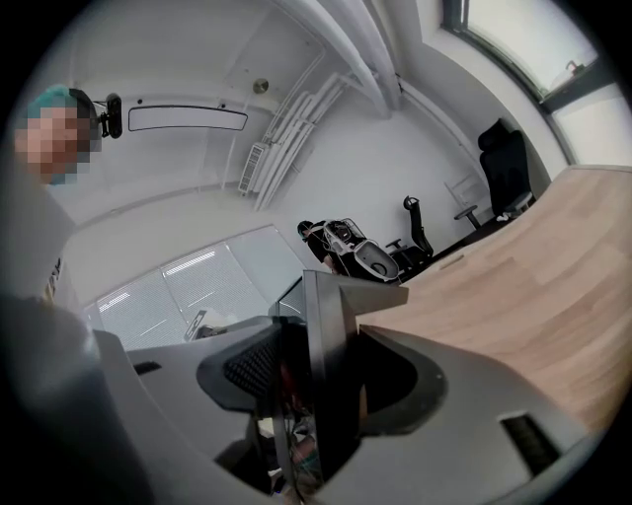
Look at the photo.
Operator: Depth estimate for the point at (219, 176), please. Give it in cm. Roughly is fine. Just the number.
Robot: 236
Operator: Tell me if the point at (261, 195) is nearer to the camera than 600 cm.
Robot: yes
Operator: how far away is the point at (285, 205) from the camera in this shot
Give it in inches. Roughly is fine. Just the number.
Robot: 120
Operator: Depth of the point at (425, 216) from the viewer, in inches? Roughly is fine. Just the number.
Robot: 70
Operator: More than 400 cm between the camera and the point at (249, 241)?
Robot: no
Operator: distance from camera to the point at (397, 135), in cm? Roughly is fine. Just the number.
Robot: 158
